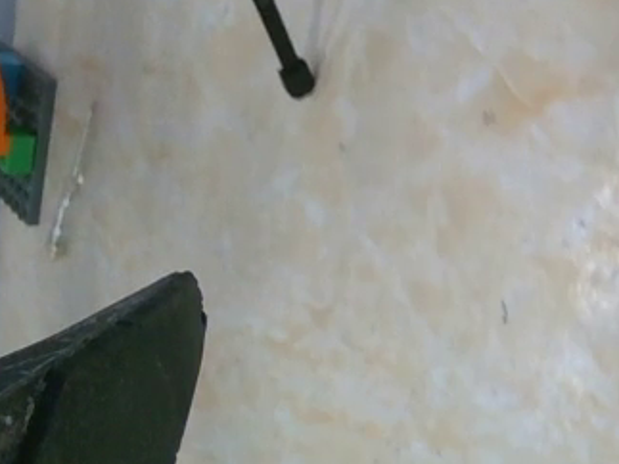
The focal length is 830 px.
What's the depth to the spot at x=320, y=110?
451 millimeters

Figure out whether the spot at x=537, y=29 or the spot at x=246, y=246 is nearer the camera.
the spot at x=537, y=29

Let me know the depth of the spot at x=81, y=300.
700 millimeters

